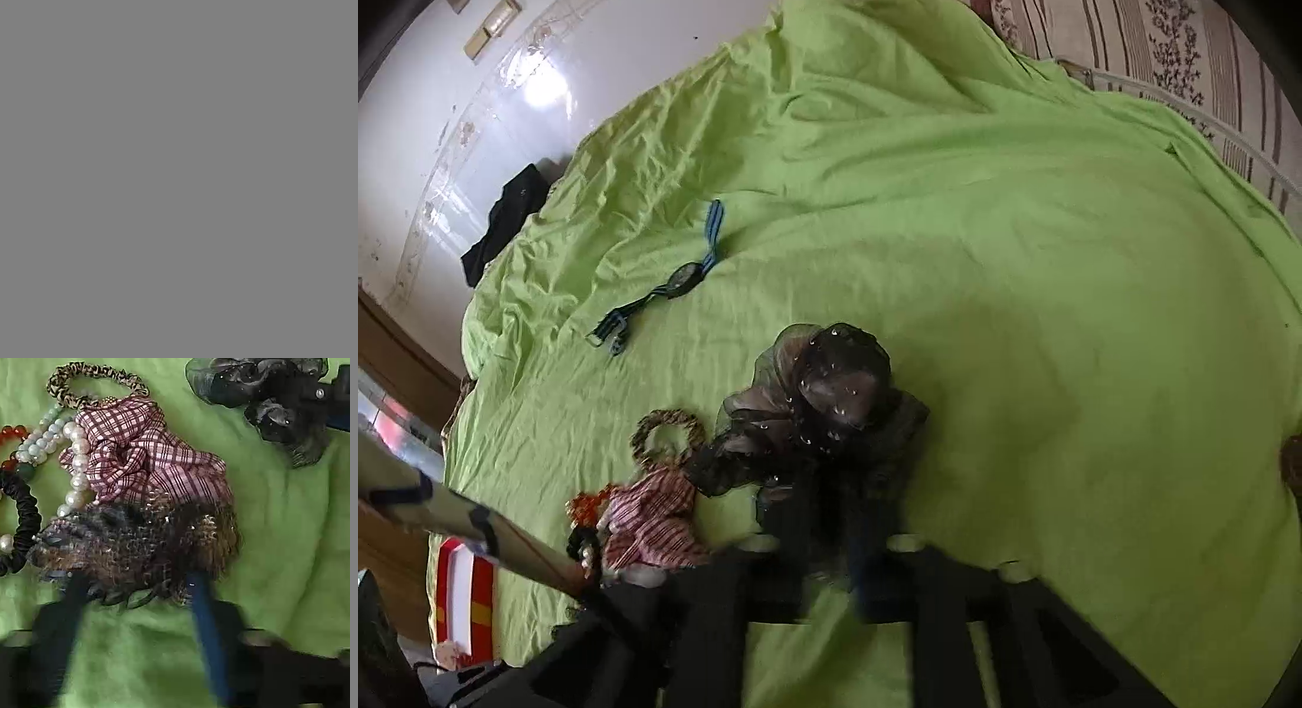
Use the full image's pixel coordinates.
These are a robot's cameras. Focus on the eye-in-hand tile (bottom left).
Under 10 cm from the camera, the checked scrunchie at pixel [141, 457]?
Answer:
no
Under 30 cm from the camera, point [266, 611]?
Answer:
yes
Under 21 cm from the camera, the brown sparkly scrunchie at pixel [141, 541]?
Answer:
yes
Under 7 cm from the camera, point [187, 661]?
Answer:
no
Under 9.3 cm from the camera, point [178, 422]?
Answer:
no
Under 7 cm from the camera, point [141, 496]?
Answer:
no
